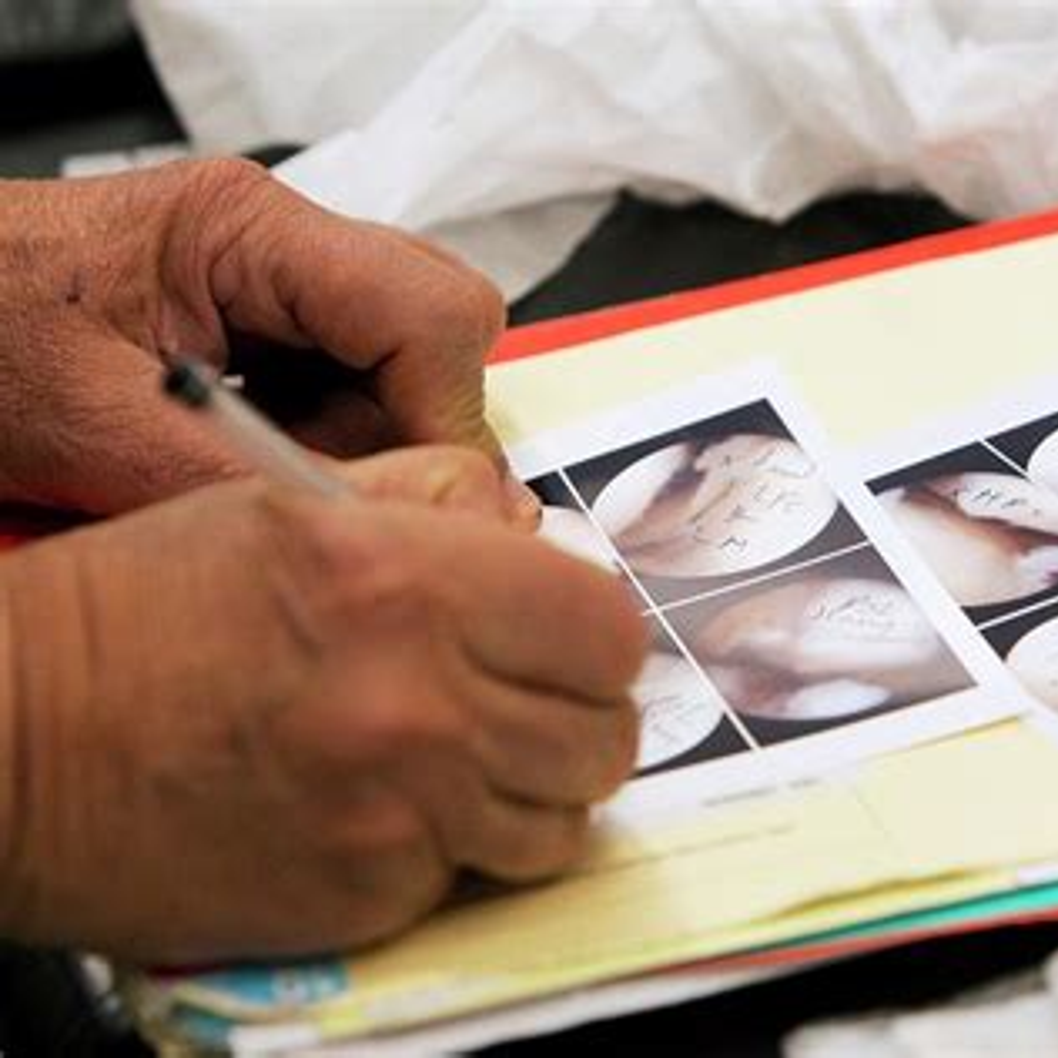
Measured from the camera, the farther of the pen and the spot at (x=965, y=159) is the spot at (x=965, y=159).
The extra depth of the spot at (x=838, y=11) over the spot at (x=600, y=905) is 21.6 centimeters.
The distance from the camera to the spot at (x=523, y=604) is 53.9 centimeters.
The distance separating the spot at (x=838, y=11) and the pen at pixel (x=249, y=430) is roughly 28.4 centimeters.
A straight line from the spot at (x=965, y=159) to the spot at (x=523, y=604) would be 27.3 centimeters long.
